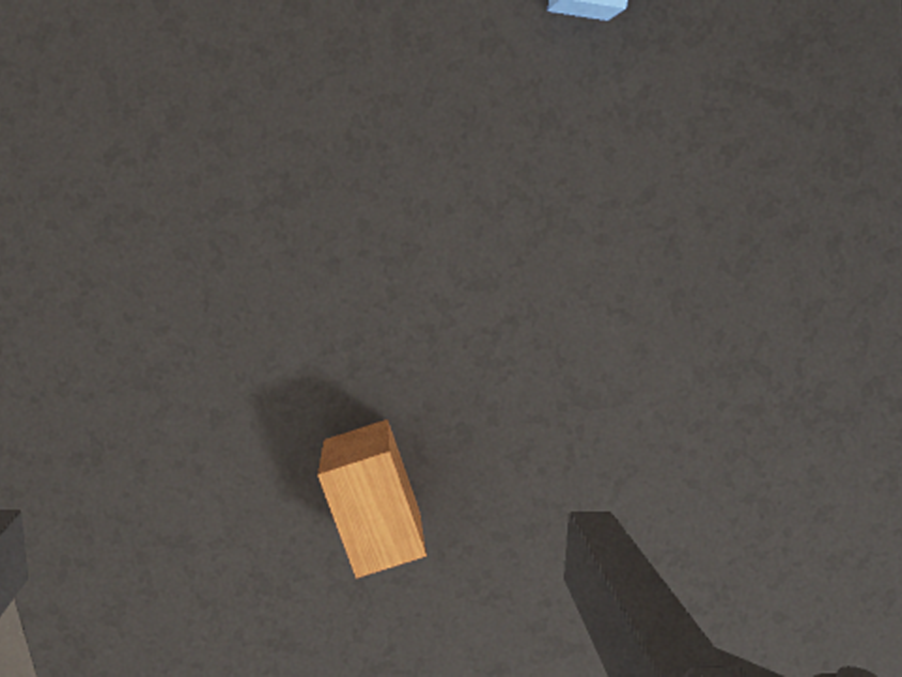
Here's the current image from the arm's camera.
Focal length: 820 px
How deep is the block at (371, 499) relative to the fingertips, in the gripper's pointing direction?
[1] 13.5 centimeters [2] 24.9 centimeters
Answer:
2
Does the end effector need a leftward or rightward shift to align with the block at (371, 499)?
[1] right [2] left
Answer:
1
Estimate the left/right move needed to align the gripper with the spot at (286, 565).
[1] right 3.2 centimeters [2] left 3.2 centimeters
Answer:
2
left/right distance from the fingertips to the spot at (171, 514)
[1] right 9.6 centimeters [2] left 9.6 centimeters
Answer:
2
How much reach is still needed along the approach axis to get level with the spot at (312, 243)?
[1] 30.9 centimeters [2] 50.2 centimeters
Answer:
1
